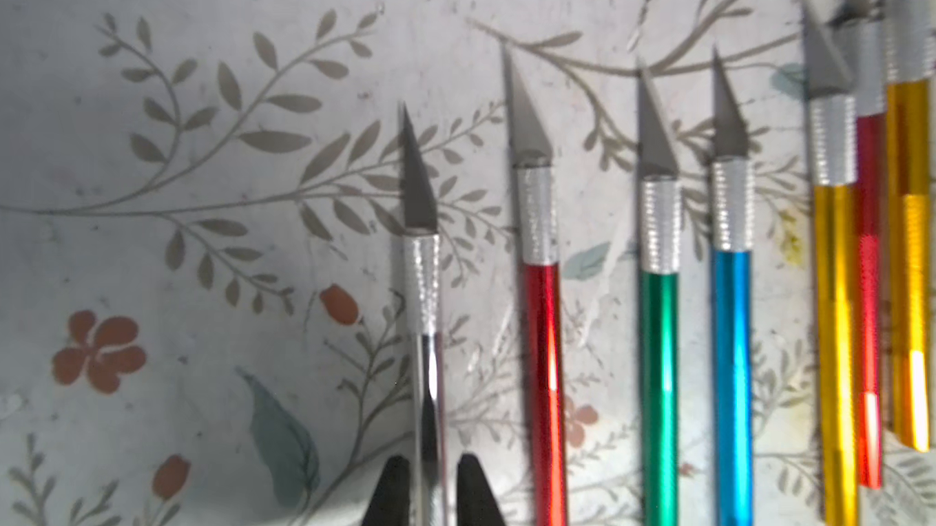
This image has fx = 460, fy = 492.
Which side of the frame, right or left, holds the green knife at (x=660, y=376)? -> right
Does the blue knife at (x=733, y=376) sit sideways between the thin silver metal carving knife at (x=428, y=346) and the image's left edge? -> no
If objects were handed over in order from the top of the image to the bottom, which of the outermost gold knife at (x=910, y=268) or the shiny red knife at (x=543, y=376) would be handed over first? -> the outermost gold knife
Suppose a hand passes sideways just in front of the lens, blocking the shiny red knife at (x=543, y=376) earlier than the outermost gold knife at (x=910, y=268). From which side, right or left, did it enter? -> left
If the image were rotated 180 degrees, which side of the blue knife at (x=733, y=376) would the shiny red knife at (x=543, y=376) be on, right or left? -> right
Viewing this photo the right way up, on which side of the outermost gold knife at (x=910, y=268) does the thin silver metal carving knife at (x=428, y=346) appear: left or right? -> left
